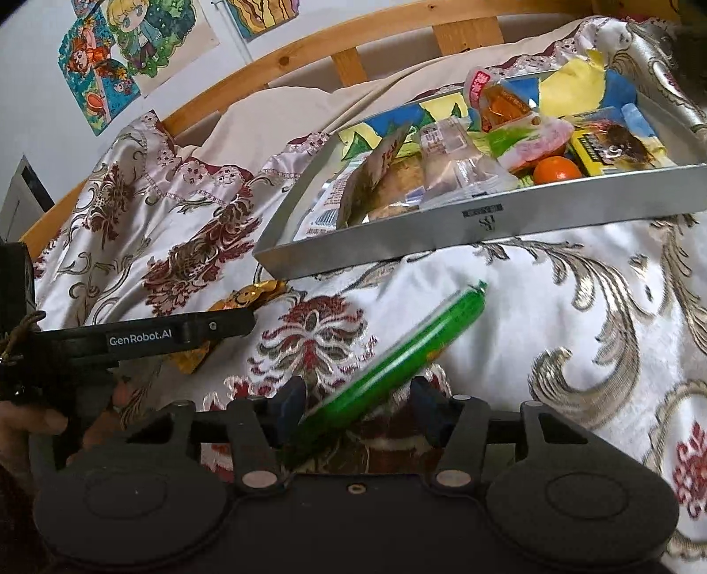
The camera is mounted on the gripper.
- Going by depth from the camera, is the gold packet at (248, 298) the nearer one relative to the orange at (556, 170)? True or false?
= false
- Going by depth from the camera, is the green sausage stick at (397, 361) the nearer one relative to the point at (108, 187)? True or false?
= true
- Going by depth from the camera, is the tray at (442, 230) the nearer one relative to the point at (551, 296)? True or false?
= false
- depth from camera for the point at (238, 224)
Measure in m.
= 0.371
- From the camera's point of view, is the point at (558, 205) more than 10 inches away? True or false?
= false
